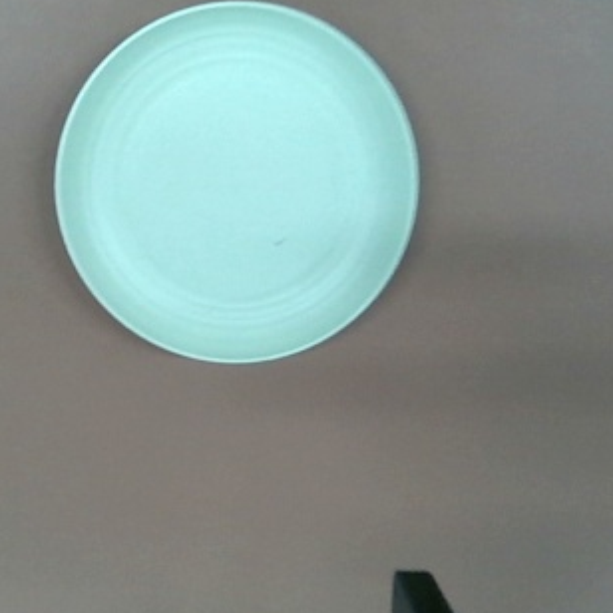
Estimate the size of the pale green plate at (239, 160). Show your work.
Physical span ~ 22.6 cm
Edge pixels: (56, 182), (416, 182)
Span in pixels = 416 - 56 = 360 px
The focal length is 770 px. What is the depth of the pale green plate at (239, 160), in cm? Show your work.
Distance = focal length * physical span / span in pixels = 770 * 22.6 / 360 = 48.3 cm
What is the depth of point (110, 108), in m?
0.480
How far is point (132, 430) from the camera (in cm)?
54.9
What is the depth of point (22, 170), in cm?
50.2
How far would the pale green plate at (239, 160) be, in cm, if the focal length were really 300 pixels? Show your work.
Distance = focal length * physical span / span in pixels = 300 * 22.6 / 360 = 18.8 cm
